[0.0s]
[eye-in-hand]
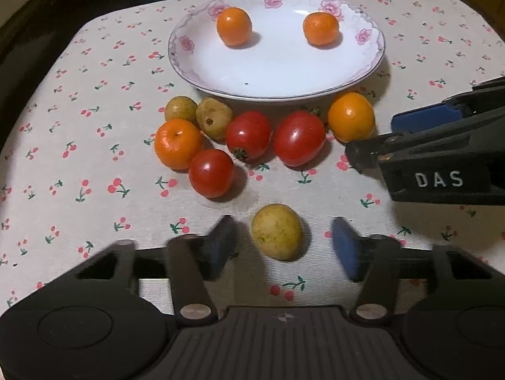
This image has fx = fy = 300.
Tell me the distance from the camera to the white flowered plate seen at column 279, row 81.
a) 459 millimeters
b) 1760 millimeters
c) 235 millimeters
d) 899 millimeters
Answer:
c)
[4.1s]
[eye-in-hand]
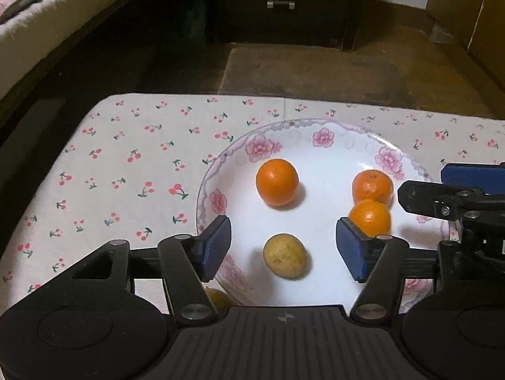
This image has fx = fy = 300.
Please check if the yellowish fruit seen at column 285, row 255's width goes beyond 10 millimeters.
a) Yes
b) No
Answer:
a)
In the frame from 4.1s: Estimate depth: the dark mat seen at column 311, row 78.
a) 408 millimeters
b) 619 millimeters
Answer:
a)
